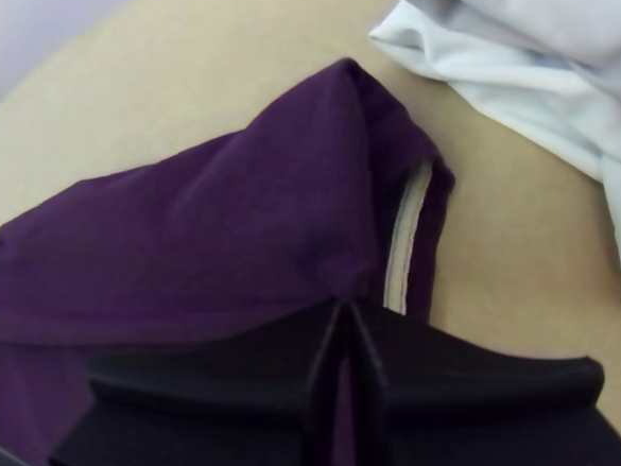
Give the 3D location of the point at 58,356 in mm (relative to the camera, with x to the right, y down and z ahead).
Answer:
(-163, 80, 183)

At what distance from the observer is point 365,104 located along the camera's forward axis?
0.456ft

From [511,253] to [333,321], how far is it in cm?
8.9

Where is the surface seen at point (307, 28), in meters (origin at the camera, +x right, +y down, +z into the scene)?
(-0.004, -0.116, 0.184)

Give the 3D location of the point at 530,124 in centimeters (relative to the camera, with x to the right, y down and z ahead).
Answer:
(9.1, -4.5, 12.8)

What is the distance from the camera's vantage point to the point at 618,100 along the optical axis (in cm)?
8.6

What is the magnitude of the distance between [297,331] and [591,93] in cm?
12.5

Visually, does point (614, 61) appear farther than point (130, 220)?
No

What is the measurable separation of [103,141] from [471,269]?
9.47 inches

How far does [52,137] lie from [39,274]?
137mm

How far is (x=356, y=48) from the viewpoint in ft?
0.559

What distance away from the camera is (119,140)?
0.705 ft

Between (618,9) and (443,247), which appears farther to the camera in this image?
(443,247)

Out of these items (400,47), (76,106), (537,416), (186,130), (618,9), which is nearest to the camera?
(537,416)

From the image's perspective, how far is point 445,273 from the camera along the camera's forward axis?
5.33 inches

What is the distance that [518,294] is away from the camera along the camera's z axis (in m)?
0.124

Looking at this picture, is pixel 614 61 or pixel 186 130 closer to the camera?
pixel 614 61

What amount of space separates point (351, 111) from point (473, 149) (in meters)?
0.055

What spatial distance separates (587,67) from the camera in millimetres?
89

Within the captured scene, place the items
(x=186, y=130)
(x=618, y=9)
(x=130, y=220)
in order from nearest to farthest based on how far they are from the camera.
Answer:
(x=618, y=9), (x=130, y=220), (x=186, y=130)

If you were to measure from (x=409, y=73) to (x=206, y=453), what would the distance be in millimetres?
169

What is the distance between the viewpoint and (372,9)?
0.569ft

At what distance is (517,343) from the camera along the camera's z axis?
0.120m
